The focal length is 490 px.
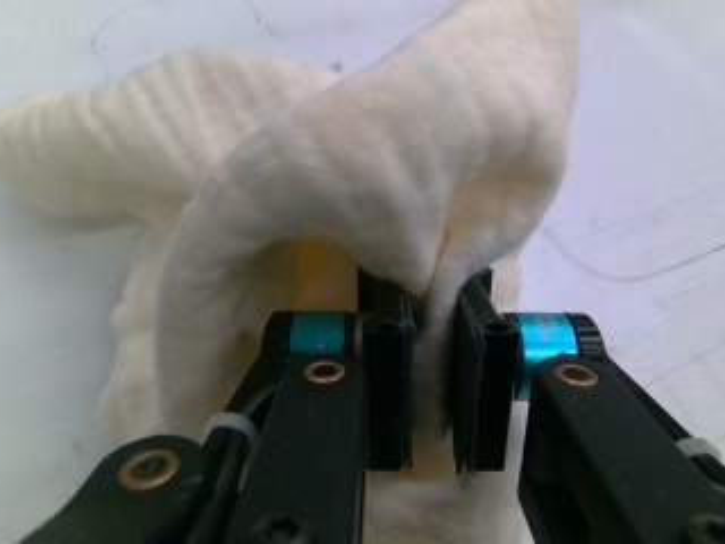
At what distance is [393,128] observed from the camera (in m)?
0.08

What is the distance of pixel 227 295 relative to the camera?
93mm

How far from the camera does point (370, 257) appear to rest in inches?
3.59

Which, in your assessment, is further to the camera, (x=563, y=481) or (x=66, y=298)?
(x=66, y=298)

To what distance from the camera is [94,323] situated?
0.464 feet

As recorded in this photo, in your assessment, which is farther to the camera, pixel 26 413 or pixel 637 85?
pixel 637 85

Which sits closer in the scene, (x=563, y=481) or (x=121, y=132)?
(x=563, y=481)

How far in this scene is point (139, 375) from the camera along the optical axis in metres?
0.11

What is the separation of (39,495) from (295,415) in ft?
0.31

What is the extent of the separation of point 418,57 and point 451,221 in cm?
3.0

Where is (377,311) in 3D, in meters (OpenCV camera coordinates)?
(0.003, 0.007, 0.084)

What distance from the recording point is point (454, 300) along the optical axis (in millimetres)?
94

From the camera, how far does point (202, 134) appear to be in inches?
4.71

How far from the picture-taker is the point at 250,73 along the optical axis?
12.7cm

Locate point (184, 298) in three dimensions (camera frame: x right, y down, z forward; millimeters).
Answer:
(-32, 5, 89)

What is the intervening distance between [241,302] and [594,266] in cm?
14.2
